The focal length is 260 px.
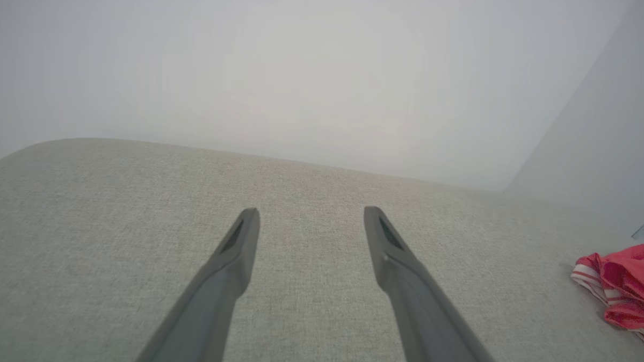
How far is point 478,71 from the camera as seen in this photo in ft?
1.760

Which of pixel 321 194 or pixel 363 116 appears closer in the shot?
pixel 321 194

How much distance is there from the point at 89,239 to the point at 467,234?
378 mm

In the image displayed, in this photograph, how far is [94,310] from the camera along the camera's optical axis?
16.6 cm

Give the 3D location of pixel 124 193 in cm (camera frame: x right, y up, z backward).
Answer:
(-20.4, -1.3, -26.2)

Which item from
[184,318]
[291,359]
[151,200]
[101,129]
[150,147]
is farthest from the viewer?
[101,129]

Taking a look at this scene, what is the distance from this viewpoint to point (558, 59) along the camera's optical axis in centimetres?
55.3

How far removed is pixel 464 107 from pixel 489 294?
1.506 feet

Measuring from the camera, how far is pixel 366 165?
615 mm

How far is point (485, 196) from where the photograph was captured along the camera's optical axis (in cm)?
41.1

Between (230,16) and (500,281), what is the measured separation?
510 millimetres

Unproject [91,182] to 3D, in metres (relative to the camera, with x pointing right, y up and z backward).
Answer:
(-0.250, -0.002, -0.270)

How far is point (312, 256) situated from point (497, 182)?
70.0 centimetres

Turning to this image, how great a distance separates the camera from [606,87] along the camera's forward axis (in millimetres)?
604

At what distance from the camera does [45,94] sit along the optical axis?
419 mm

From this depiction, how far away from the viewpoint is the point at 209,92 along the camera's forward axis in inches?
18.36

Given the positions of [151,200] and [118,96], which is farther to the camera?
[118,96]

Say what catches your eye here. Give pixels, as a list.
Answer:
- garment (625, 286)
